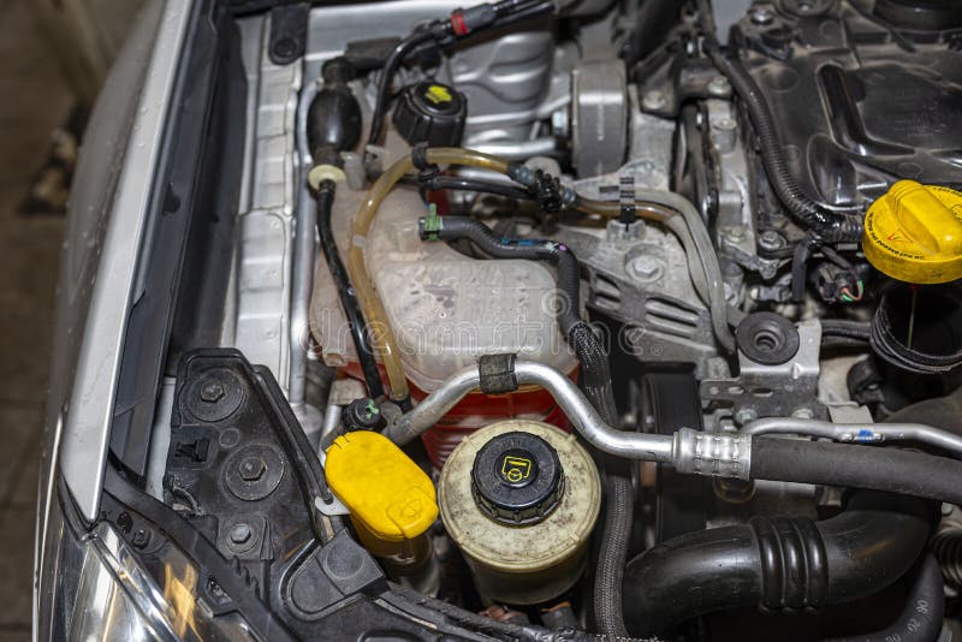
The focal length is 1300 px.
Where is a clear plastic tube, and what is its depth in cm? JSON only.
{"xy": [360, 243], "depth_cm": 88.1}
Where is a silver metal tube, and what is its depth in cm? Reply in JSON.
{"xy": [302, 255], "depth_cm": 93.4}
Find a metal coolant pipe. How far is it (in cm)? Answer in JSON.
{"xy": [589, 426], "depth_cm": 75.8}
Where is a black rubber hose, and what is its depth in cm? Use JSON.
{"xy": [591, 386], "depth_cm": 80.3}
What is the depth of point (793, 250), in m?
0.84
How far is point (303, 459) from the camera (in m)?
0.77
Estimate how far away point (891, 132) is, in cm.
85.4
